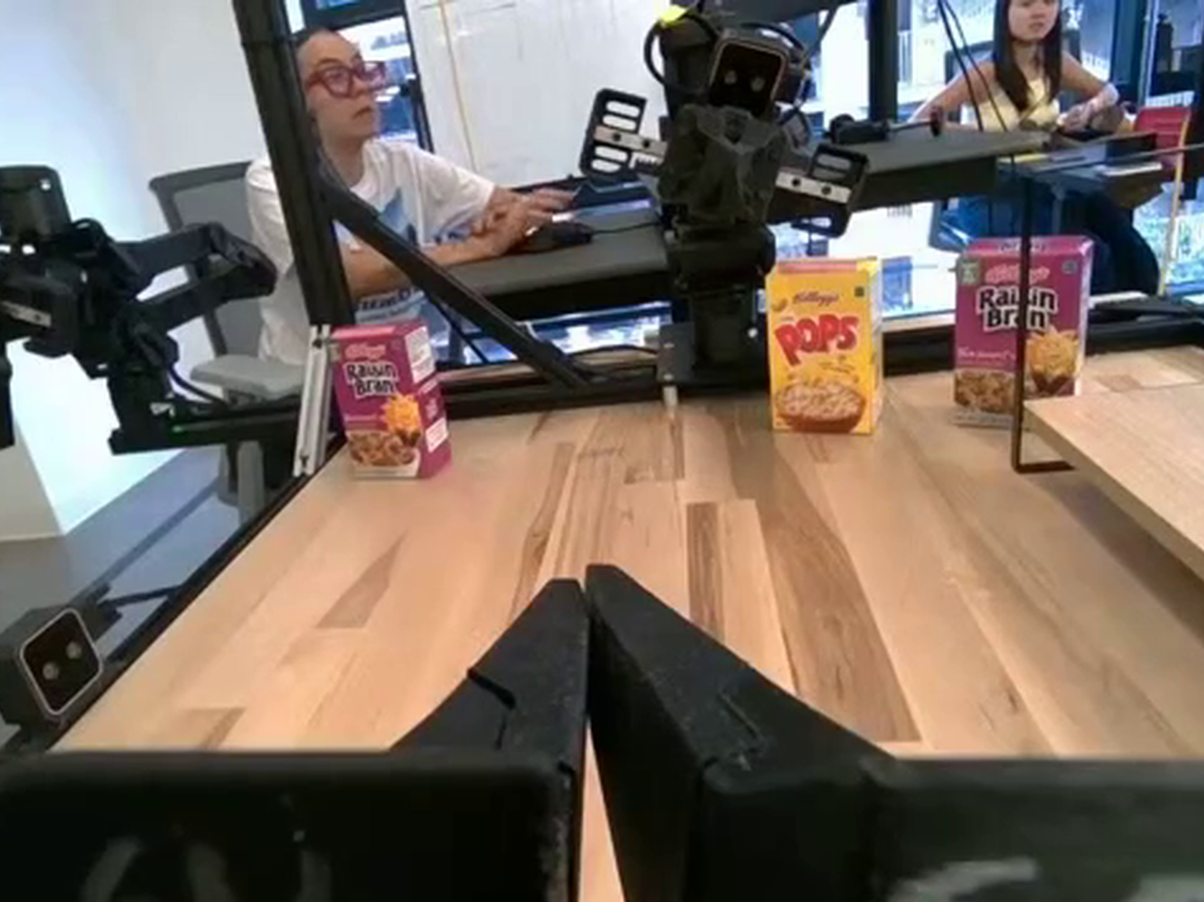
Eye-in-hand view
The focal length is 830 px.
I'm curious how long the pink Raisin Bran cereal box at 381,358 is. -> 125 mm
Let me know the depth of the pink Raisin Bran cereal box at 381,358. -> 640 mm
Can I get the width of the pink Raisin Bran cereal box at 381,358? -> 81 mm
